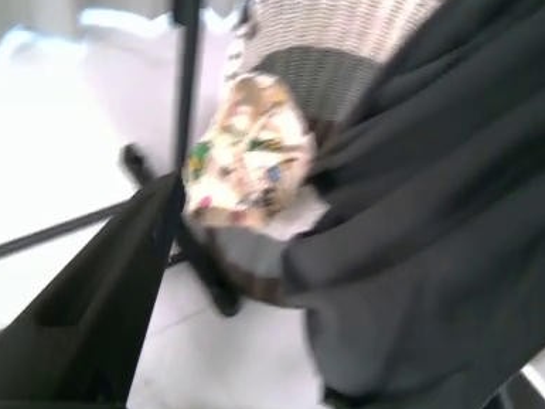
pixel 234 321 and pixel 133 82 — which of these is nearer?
pixel 234 321

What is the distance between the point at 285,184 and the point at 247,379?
0.457m

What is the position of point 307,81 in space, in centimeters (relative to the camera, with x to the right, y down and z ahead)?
(6.9, -23.1, 85.8)

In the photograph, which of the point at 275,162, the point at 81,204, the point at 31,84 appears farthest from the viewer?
the point at 31,84

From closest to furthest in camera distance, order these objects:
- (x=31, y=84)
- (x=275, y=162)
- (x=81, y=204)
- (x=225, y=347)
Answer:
(x=275, y=162)
(x=225, y=347)
(x=81, y=204)
(x=31, y=84)

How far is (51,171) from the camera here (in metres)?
0.931

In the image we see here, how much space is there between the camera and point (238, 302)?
2.681 feet

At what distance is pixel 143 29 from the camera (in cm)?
124.7

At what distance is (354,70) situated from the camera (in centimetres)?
86.3

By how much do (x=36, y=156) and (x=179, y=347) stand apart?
0.482m

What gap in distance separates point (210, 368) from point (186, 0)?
0.548m

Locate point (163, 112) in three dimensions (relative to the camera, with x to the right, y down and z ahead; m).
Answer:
(-0.247, -0.213, 1.094)

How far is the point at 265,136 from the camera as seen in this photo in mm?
424

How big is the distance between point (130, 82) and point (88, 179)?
0.307m

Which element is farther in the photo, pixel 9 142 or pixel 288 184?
pixel 9 142

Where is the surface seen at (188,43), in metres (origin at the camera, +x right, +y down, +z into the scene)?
(-0.098, -0.195, 0.565)

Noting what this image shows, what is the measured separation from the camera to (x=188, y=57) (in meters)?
0.581

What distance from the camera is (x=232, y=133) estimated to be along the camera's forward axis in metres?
0.412

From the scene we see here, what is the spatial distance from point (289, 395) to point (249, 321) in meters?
0.141

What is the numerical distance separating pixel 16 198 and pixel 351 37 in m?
0.673

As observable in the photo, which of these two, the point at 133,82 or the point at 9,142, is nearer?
the point at 9,142

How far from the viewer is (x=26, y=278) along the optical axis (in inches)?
31.18

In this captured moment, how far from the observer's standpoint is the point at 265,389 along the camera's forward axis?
2.467ft
